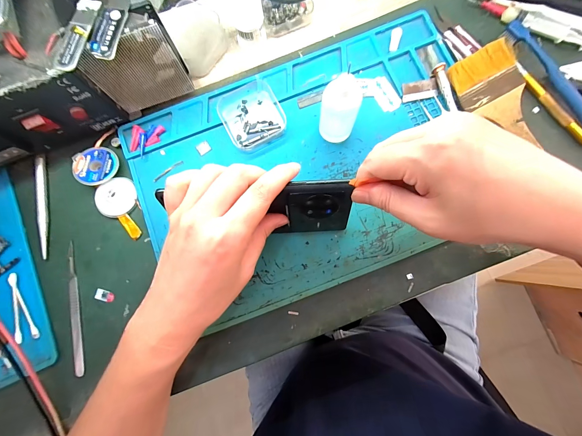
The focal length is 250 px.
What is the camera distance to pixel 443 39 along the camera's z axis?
0.282m

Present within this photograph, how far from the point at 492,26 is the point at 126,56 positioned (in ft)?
1.289

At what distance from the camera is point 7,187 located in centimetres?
27.9

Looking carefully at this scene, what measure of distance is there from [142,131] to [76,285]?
180 mm

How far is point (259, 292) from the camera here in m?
0.256

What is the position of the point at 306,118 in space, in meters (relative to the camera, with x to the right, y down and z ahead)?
(0.018, -0.111, 0.280)

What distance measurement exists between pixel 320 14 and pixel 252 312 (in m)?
0.353

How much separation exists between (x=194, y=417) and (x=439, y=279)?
1.134m

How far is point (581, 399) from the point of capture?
85.0 centimetres

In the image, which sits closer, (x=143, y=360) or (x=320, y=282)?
(x=143, y=360)

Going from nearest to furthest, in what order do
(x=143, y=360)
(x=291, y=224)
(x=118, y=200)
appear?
(x=143, y=360)
(x=291, y=224)
(x=118, y=200)

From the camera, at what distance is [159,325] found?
0.588ft

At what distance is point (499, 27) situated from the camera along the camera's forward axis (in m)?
0.286

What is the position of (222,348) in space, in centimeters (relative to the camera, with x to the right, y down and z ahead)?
(-6.9, 13.2, 25.2)

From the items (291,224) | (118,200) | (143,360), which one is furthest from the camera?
(118,200)

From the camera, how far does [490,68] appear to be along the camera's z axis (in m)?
0.263

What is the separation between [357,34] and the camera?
0.290 metres

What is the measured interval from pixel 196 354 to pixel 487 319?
1176mm

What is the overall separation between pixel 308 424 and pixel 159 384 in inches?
6.50

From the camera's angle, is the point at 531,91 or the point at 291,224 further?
the point at 531,91

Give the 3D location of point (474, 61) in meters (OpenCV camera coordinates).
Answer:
(0.191, -0.163, 0.262)

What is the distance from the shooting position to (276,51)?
300 millimetres

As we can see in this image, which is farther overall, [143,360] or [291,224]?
[291,224]
